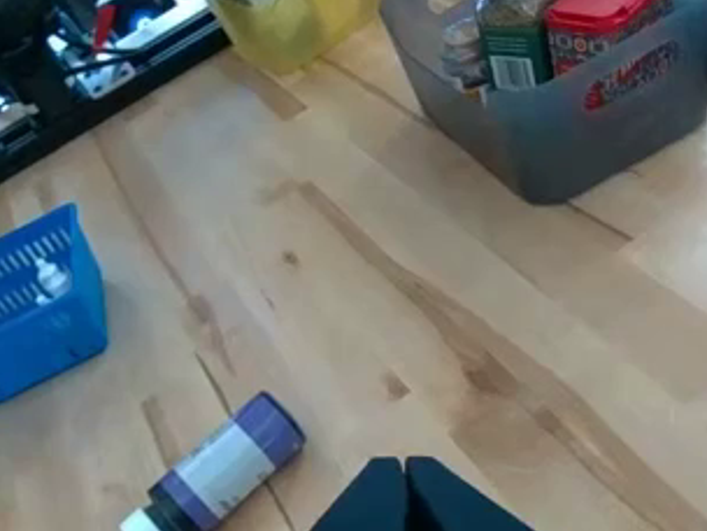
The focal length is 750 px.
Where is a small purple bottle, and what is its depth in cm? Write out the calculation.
Location: (247, 450)
Endpoints: (168, 471), (216, 525)
Apparent size = √((216 − 168)² + (525 − 471)²) = 72 px
True size ≈ 3.4 cm
Distance = focal length × true size ÷ apparent size = 750 × 3.4 ÷ 72 = 35.4 cm
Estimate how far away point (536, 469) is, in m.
0.334
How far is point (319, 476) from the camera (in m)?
0.373
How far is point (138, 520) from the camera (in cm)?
35.6
